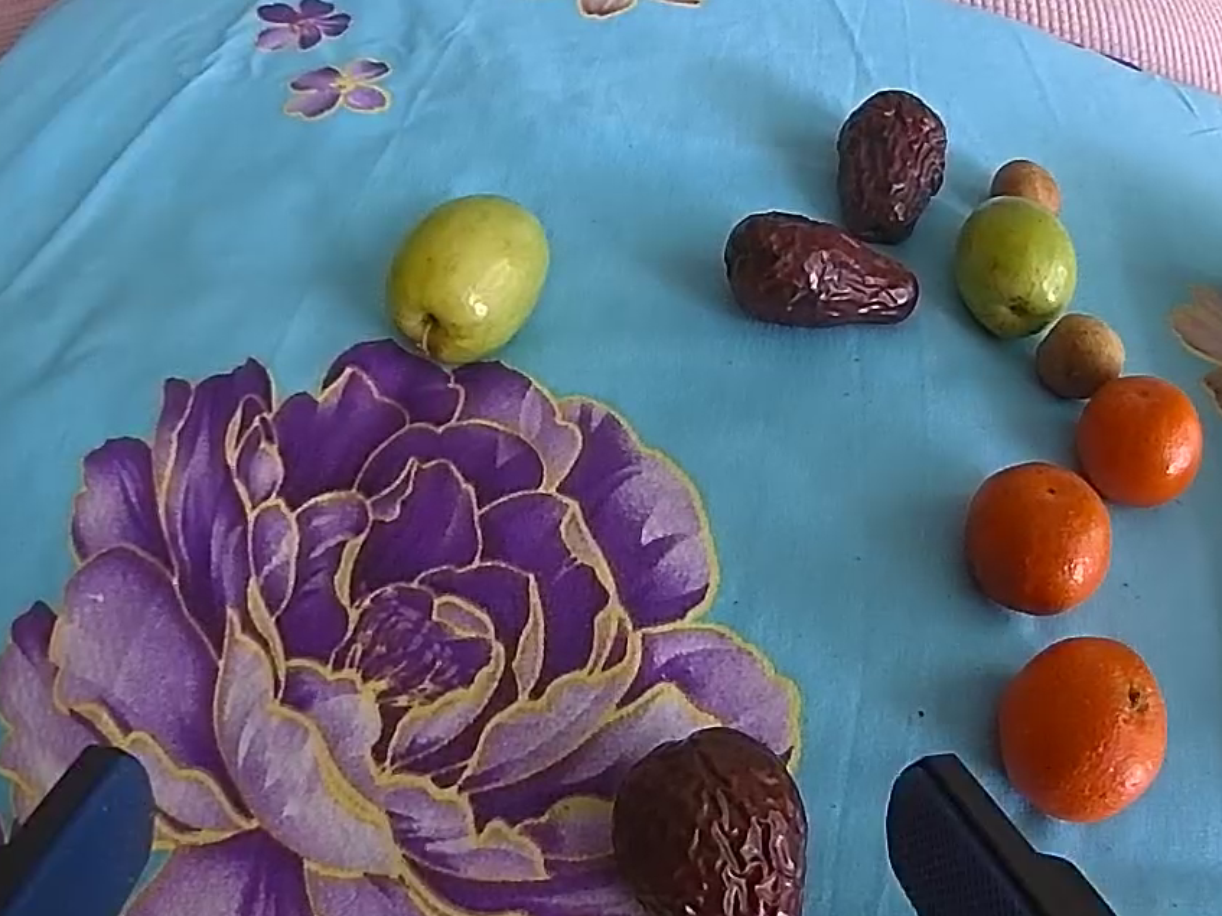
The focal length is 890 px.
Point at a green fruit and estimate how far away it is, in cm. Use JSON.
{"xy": [469, 269], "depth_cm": 21.5}
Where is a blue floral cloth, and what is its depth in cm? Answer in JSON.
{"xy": [77, 458], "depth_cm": 21.2}
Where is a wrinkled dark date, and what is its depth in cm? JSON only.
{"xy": [789, 269], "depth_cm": 21.7}
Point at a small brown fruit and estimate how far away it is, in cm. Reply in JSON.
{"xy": [1078, 354], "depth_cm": 20.8}
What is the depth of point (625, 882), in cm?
15.8
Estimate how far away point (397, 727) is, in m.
0.176
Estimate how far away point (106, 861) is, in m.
0.092
